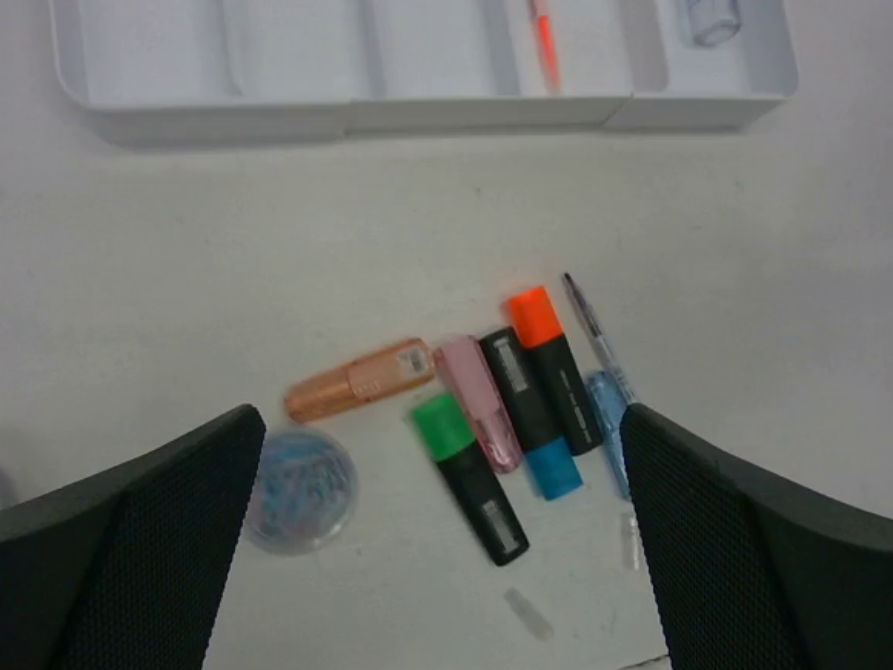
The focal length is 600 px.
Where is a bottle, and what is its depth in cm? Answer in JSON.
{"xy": [397, 369], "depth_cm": 33.3}
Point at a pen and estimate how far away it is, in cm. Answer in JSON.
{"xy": [546, 39], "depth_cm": 38.6}
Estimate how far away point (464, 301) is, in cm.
36.2
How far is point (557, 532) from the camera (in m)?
0.363
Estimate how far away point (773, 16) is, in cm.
41.4
